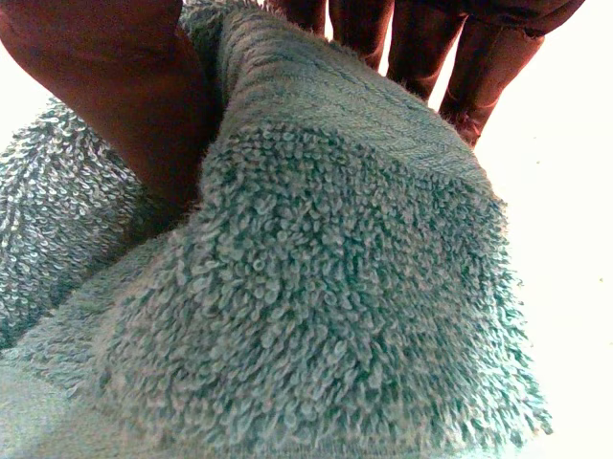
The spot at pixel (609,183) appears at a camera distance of 56.7 cm.
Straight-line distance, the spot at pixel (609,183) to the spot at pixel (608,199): 2.5 cm.
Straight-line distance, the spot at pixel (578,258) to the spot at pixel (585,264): 1.3 cm.
